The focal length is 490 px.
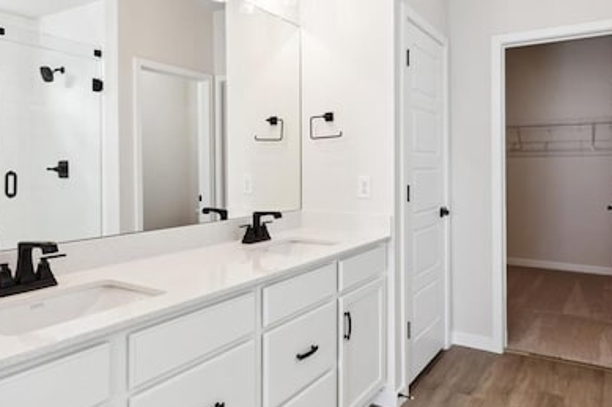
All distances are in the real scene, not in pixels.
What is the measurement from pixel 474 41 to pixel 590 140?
111 inches

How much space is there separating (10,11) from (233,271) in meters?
1.05

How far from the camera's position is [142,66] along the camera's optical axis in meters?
1.96

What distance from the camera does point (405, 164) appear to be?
8.39 ft

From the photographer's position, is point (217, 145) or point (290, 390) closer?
point (290, 390)

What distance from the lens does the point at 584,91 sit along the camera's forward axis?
514cm

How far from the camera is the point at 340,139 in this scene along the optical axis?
8.62 ft

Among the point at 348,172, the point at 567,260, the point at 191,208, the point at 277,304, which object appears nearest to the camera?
the point at 277,304

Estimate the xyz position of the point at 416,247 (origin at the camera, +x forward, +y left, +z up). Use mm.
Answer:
(2792, -637, -251)

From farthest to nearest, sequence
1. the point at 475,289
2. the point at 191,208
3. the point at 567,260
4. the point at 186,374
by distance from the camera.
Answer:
the point at 567,260, the point at 475,289, the point at 191,208, the point at 186,374

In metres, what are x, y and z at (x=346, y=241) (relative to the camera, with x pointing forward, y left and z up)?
(2.28, -0.19, -0.17)

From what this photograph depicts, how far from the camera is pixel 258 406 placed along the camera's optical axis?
1622mm

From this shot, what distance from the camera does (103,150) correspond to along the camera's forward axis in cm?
183

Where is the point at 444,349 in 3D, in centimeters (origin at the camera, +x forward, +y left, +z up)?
(326, -93, -97)

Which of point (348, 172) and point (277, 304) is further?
point (348, 172)

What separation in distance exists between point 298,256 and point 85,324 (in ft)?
2.95

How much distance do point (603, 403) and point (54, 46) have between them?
9.74ft

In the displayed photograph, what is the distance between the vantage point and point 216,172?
2.33 metres

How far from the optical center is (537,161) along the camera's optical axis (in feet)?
18.1

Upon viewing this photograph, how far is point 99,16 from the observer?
70.5 inches

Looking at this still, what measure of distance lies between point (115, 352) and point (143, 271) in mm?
565

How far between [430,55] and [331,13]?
72 cm

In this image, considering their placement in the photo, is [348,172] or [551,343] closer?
[348,172]
